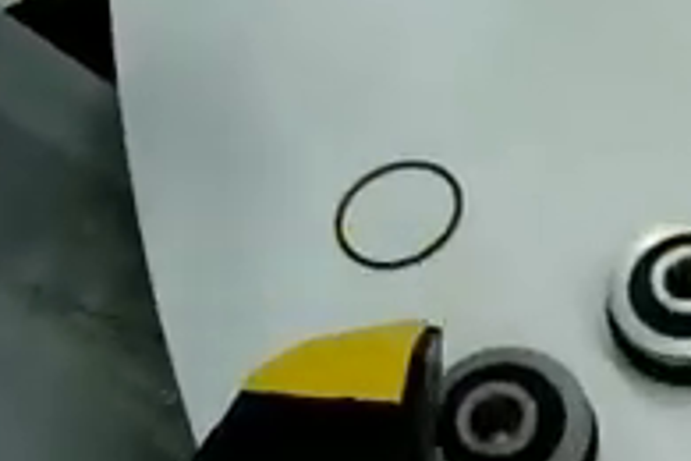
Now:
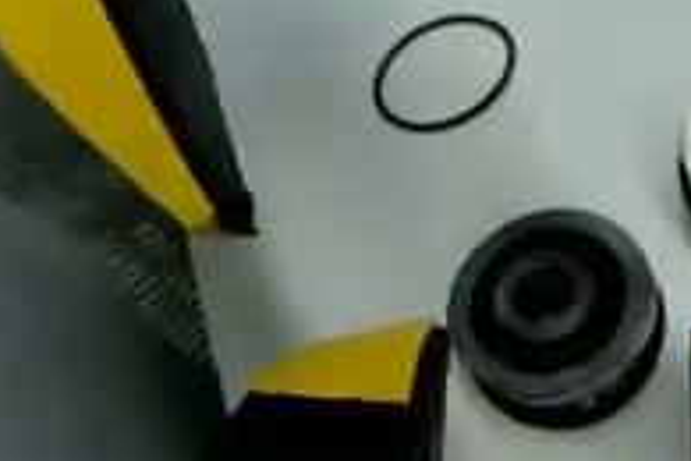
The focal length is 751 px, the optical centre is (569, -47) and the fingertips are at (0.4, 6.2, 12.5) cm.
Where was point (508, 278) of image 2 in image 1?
[466, 404]
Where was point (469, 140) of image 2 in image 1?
[423, 277]
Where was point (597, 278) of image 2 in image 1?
[540, 405]
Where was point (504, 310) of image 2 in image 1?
[464, 429]
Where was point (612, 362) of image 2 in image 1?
out of view
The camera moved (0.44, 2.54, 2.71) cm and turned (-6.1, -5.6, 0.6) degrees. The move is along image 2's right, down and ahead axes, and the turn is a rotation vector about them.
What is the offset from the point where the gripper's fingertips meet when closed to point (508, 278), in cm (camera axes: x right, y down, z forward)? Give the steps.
In image 1: (466, 404)
Lens distortion: too large to triangulate
Depth by eye ≈ 13.8 cm
Right of the camera ≈ -1.2 cm
Down from the camera ≈ 6.4 cm
Offset = (right, down, depth) - fingertips = (-1.2, 6.4, 13.8) - (0.4, 6.2, 12.5) = (-1.6, 0.2, 1.3) cm
Between the fingers? maybe
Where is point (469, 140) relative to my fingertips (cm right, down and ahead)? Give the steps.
In image 1: (423, 277)
Lens distortion: too large to triangulate
Depth by eye ≈ 19.3 cm
Right of the camera ≈ -2.7 cm
Down from the camera ≈ 4.9 cm
Offset = (right, down, depth) - fingertips = (-2.7, 4.9, 19.3) - (0.4, 6.2, 12.5) = (-3.1, -1.3, 6.8) cm
Between the fingers? no
